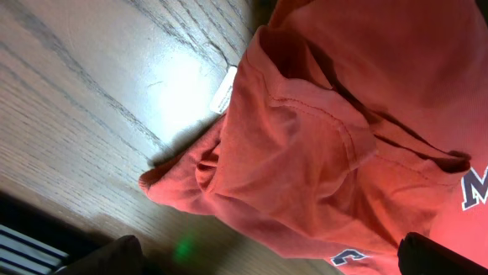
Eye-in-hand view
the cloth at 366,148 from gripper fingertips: 9 cm
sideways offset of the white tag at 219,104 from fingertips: left 3 cm
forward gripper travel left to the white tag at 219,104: 9 cm
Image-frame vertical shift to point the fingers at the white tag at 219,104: up
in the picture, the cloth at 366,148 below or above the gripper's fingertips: above
